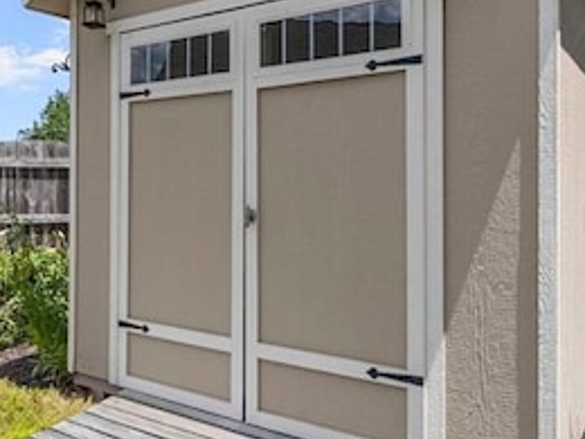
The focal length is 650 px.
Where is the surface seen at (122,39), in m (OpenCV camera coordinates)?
(-1.10, -1.17, 4.12)

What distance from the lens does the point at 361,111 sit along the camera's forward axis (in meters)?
3.18

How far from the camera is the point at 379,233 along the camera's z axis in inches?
125

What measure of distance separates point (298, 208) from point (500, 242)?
1.04 m

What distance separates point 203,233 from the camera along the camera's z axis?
3.81 meters

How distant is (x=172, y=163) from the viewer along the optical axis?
12.9ft

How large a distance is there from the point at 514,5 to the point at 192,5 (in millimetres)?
1872

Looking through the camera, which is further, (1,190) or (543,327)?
(1,190)

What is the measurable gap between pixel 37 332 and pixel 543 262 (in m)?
3.79

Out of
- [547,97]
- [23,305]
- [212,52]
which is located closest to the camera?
[547,97]

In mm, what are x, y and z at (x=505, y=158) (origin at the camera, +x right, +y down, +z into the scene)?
(909, -268, 2831)

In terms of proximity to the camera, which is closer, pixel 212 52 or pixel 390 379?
pixel 390 379

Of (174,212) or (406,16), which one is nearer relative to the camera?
(406,16)

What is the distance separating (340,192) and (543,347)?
1.14 metres

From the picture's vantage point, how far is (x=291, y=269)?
345cm

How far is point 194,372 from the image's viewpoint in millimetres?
3883

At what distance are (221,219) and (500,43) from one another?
1.76 metres

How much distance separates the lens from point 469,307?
2952mm

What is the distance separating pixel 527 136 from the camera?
2773 mm

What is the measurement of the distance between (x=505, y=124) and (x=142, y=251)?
2335 millimetres

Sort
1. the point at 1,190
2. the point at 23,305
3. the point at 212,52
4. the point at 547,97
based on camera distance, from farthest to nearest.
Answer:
the point at 1,190, the point at 23,305, the point at 212,52, the point at 547,97

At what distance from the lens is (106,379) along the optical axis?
4.35 m

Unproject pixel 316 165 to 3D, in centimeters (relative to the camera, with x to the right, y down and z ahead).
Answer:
(12, -28, 334)
